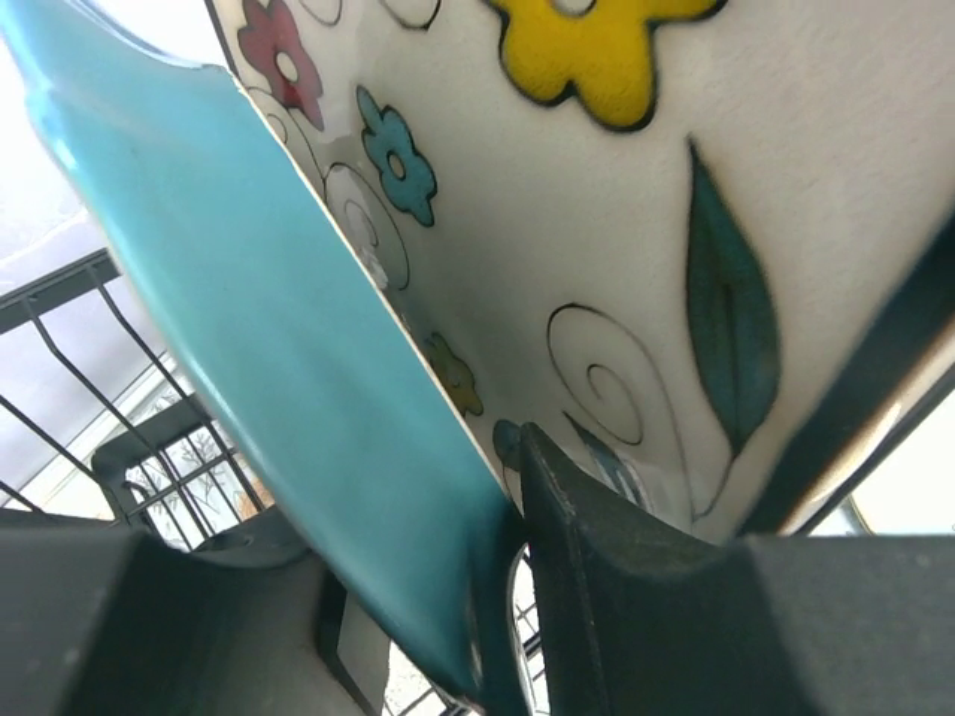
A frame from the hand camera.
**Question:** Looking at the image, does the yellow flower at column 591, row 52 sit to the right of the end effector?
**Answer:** yes

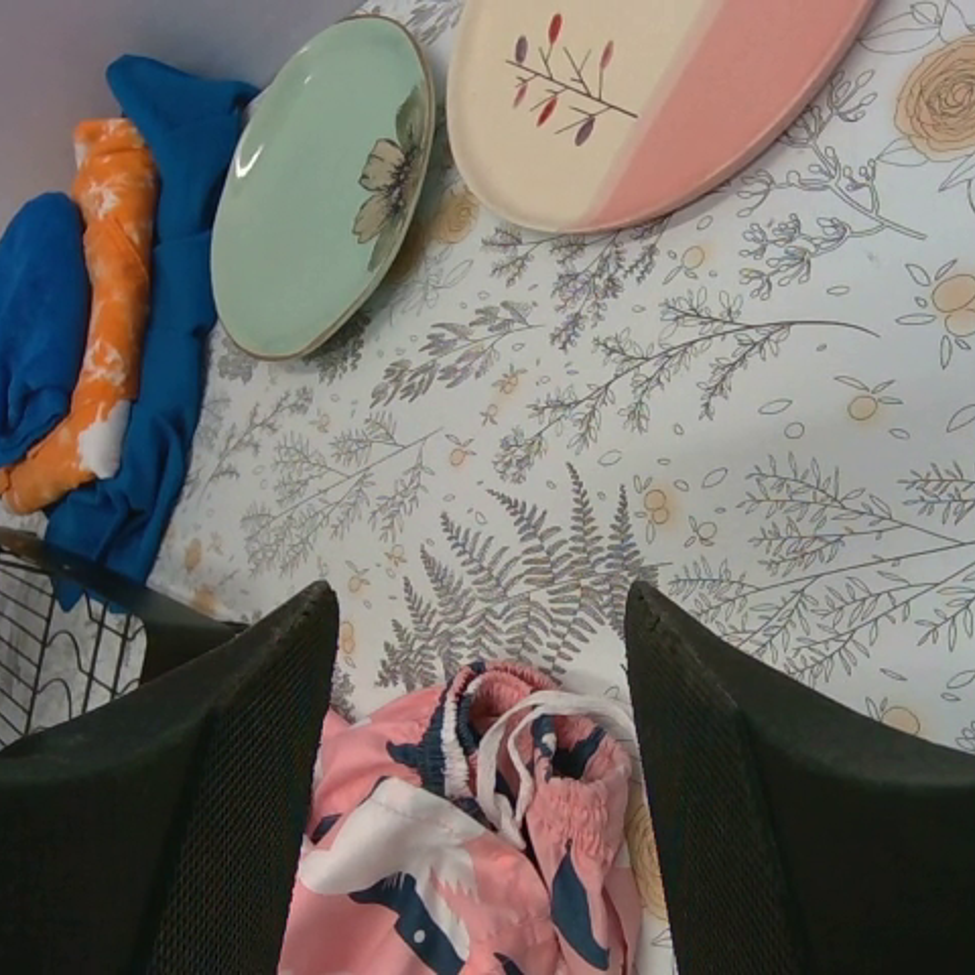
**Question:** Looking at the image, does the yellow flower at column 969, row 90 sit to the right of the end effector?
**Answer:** yes

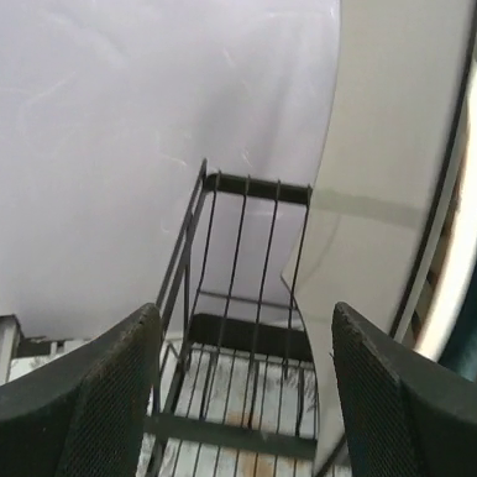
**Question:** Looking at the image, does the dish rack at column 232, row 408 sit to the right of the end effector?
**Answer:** no

